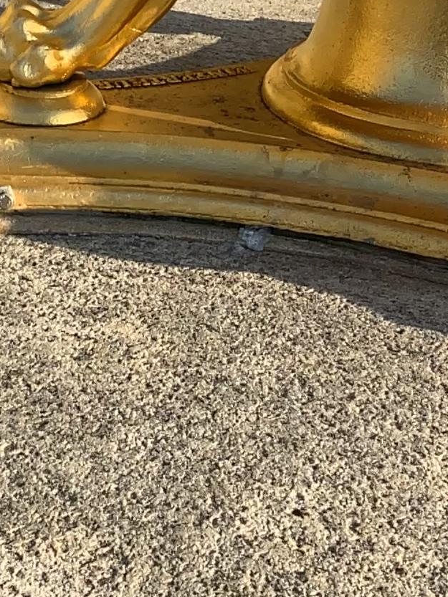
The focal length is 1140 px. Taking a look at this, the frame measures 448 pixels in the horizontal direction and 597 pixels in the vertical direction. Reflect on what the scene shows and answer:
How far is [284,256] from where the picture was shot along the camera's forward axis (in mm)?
908

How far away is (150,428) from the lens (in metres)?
0.71

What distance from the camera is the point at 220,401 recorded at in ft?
2.43

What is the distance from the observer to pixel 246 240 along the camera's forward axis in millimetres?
925

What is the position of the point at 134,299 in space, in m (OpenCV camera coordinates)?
(-0.07, 0.00, 0.85)

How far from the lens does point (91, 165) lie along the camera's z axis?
0.94m

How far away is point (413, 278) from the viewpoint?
89cm

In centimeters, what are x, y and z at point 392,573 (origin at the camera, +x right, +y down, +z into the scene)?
(9, 15, 61)

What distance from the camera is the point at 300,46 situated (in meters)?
1.03

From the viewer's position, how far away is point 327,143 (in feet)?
3.09

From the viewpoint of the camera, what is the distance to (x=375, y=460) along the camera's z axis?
0.69 m
